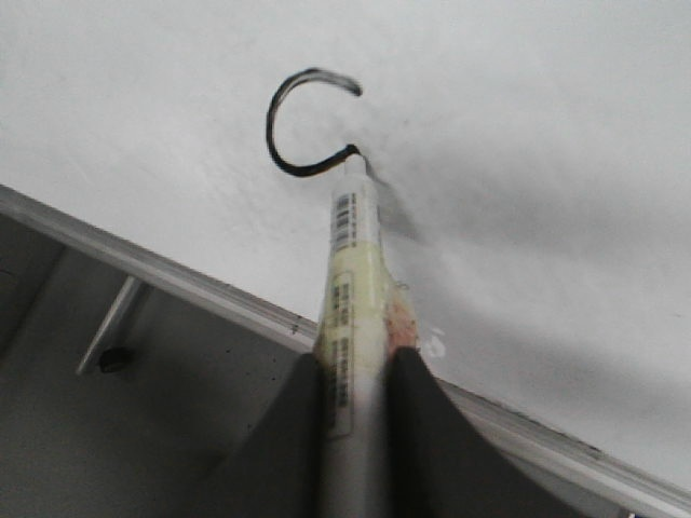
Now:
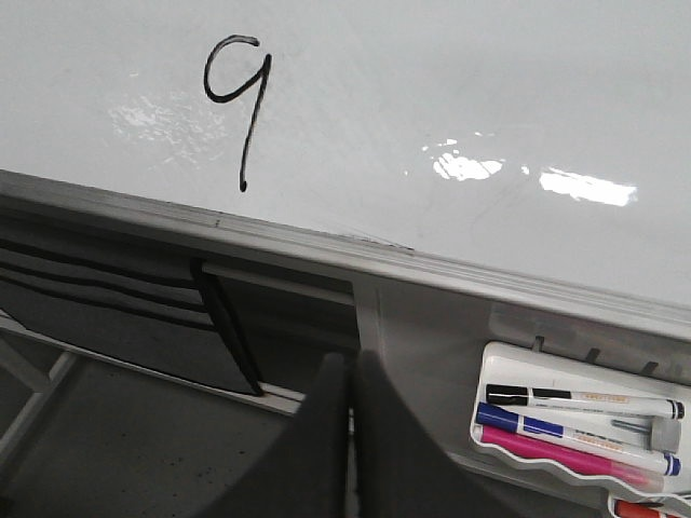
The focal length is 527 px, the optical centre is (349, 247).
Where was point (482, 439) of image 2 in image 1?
out of view
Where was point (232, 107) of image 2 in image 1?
[316, 185]
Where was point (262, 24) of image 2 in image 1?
[371, 56]
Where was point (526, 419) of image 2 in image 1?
out of view
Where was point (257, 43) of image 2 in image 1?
[358, 91]
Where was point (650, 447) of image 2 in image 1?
out of view
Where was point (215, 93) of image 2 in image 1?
[285, 159]
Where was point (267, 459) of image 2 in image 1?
on the gripper
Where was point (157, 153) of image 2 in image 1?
[205, 220]
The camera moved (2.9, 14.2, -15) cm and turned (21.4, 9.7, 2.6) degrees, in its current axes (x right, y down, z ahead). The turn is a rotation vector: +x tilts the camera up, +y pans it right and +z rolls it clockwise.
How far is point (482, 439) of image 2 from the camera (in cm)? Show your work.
Match in image 1: out of view, so can't triangulate
Depth: about 40.0 cm
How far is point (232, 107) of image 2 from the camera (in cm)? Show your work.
Match in image 1: (316, 185)
Lens distortion: small
Corrected for the turn = (316, 185) rotated by (-21.4, -9.7, -2.6) degrees = (223, 390)
Shift in y = 390 - 107 = 283 px
Pixels from centre = 390 - 247 = 143 px
Depth = (focal length * move down - pixels from centre * move ahead) / shift = (527 * 14.2 - 143 * (-15)) / 283 = (7483.4 - (-2145)) / 283 = 9628.4 / 283 = 34.0 cm
